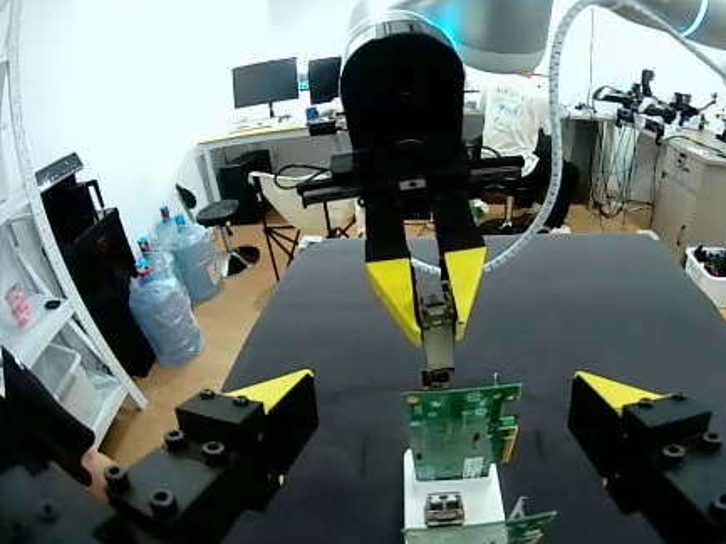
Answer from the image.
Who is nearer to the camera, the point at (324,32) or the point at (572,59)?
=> the point at (572,59)
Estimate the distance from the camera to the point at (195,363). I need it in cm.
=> 149 cm
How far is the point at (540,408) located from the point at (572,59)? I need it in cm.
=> 283 cm
